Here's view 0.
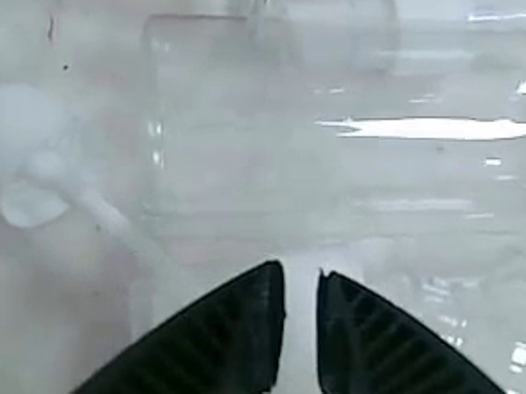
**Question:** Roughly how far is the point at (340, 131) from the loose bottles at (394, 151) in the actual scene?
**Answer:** 1.3 centimeters

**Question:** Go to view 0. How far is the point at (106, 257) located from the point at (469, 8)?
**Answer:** 10.6 centimeters

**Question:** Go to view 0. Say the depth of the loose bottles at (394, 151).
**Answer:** 18.0 centimeters

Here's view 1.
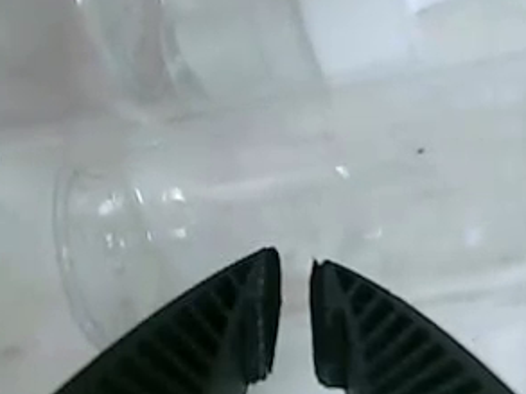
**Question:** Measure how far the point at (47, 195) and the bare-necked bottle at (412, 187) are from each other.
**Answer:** 7.1 centimeters

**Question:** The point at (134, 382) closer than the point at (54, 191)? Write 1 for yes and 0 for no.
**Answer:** 1

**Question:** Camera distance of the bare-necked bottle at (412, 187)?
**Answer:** 15.4 centimeters

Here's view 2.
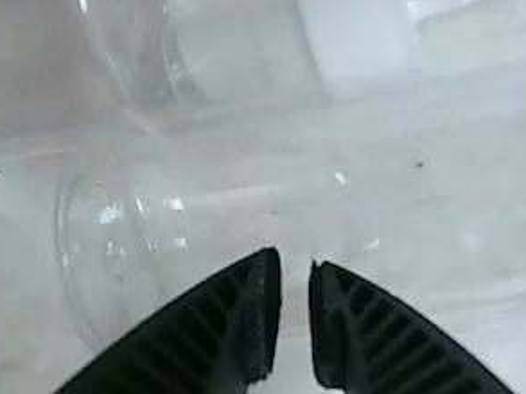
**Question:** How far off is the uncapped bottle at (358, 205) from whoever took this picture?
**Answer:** 15.6 centimeters

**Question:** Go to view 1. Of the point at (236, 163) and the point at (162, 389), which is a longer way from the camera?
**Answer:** the point at (236, 163)

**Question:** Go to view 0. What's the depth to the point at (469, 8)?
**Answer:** 19.7 centimeters

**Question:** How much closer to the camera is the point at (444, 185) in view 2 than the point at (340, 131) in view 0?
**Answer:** 2.8 centimeters

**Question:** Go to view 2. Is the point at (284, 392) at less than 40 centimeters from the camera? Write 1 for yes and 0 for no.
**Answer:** 1

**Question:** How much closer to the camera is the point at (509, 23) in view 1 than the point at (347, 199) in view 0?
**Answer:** 3.6 centimeters

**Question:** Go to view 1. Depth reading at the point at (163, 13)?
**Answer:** 14.6 centimeters

